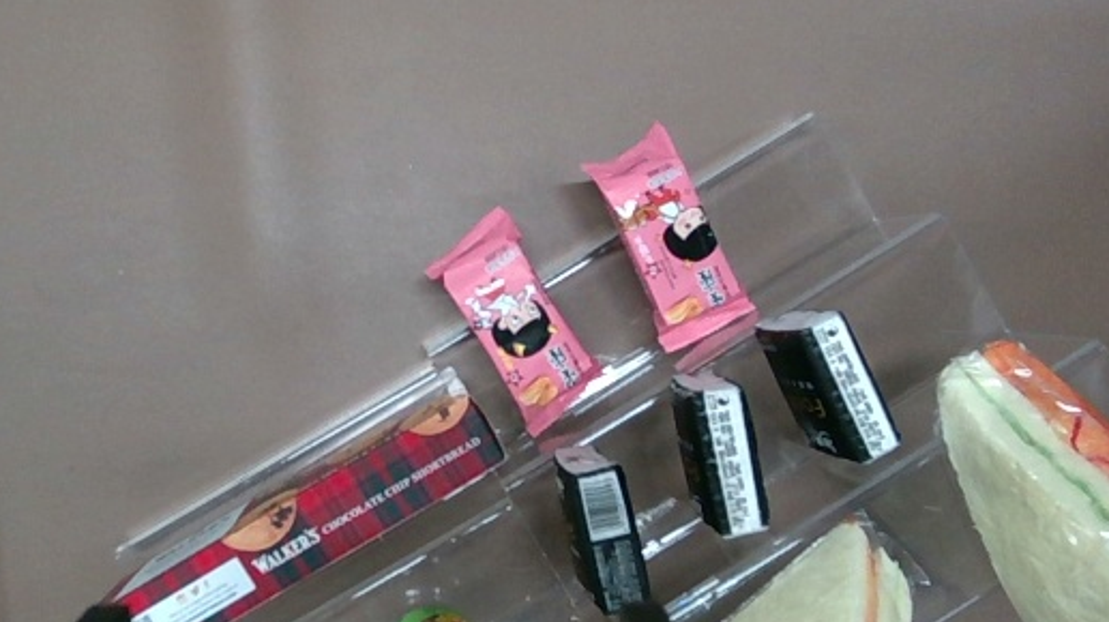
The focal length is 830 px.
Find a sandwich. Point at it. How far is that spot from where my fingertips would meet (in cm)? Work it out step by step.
Where the fingertips would meet: at (384, 611), depth ≈ 15.5 cm
Sandwich: at (1030, 445), depth ≈ 35.3 cm
Forward = object depth − fingertip depth = 35.3 − 15.5 = 19.8 cm
Right of the fingertips ≈ 26.6 cm
Down from the fingertips ≈ -0.2 cm
Straight-line distance = √(forward² + right² + down²) = √(19.8² + 26.6² + (-0.2)²) = 33.2 cm
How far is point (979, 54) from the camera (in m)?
0.549
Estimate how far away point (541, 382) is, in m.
0.477
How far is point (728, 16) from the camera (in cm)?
54.5
